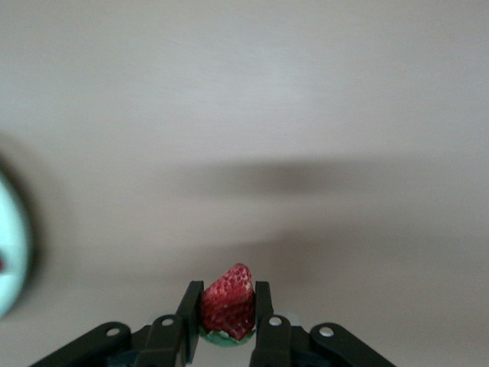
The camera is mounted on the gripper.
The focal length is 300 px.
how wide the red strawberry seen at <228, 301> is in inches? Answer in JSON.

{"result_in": 1.0}

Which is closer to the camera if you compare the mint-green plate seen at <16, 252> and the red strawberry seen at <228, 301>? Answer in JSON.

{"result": "red strawberry"}

